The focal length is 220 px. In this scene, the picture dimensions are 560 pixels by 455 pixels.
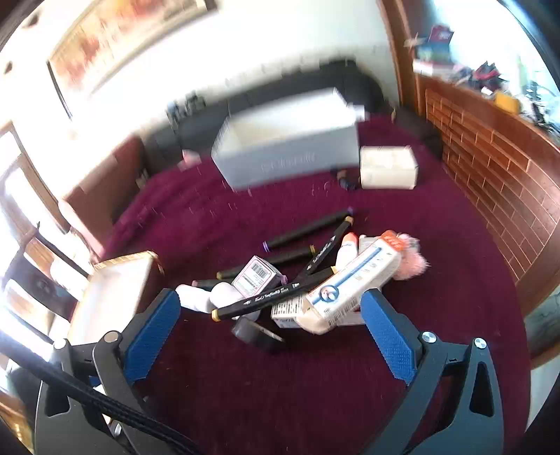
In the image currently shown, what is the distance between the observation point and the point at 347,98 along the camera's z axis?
1144mm

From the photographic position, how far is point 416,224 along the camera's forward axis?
264 millimetres

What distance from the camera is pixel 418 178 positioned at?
0.319m

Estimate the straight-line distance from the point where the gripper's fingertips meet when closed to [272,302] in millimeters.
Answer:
90

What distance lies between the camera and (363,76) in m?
1.025

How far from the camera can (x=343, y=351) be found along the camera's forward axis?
192 millimetres

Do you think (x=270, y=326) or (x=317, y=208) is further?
(x=317, y=208)

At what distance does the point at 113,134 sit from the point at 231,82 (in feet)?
4.083

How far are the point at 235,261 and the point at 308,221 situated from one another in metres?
0.127

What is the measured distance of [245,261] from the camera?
0.313 metres

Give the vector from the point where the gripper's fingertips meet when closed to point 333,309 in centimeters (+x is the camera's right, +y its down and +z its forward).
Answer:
(5.5, 3.3, 4.5)

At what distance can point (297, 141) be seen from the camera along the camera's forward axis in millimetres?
347

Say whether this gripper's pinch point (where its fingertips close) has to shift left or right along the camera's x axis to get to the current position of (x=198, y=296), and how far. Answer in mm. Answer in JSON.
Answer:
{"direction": "left", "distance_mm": 92}

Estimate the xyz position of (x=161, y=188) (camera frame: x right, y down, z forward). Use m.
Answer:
(-0.315, -0.122, 0.570)

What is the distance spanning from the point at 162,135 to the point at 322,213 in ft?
4.942

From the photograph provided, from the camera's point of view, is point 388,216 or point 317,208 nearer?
point 388,216

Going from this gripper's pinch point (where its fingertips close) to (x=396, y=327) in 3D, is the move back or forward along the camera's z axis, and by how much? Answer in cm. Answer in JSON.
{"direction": "back", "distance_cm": 6.0}

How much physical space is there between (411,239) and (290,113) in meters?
0.391

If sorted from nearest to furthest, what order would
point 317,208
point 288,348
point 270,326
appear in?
1. point 288,348
2. point 270,326
3. point 317,208

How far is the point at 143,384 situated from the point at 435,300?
1.306ft

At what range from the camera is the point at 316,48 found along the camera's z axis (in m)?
1.093

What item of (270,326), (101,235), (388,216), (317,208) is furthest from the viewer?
(101,235)

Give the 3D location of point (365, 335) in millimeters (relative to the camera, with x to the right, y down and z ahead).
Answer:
(103, 113, 196)

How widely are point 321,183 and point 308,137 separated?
0.291 feet

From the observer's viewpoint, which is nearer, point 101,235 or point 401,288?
point 401,288

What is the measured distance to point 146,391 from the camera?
19.9cm

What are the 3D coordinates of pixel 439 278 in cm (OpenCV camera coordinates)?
(21.1, 6.0, 20.2)
